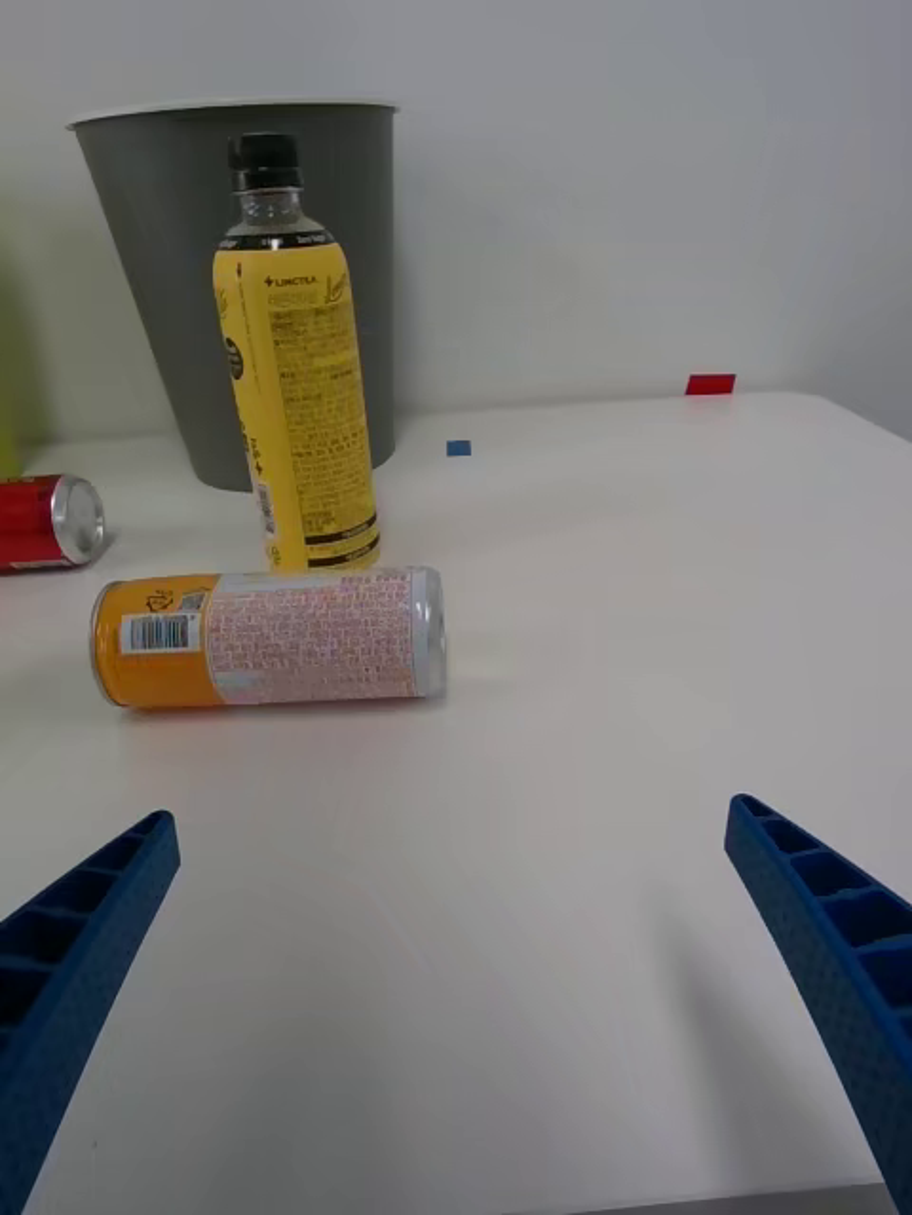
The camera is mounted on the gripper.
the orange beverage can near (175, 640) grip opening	5 centimeters
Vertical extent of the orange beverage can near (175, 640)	5 centimeters
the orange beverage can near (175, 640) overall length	13 centimeters
